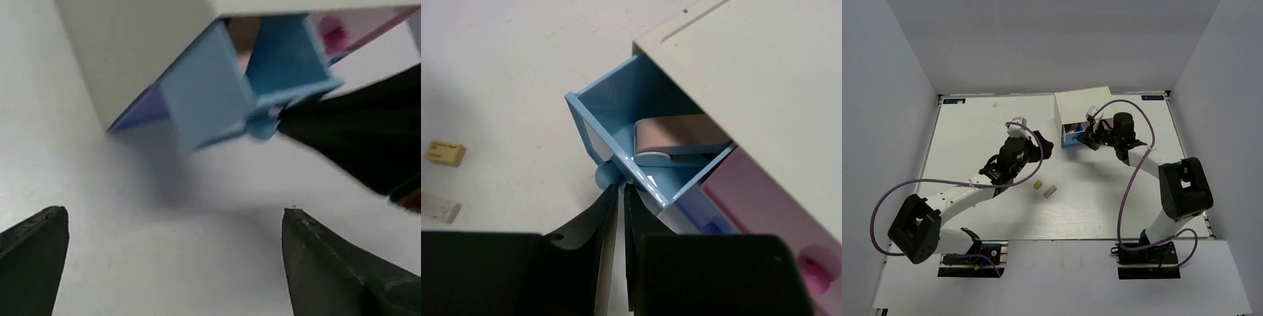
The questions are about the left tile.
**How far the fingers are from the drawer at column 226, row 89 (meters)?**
Approx. 0.109 m

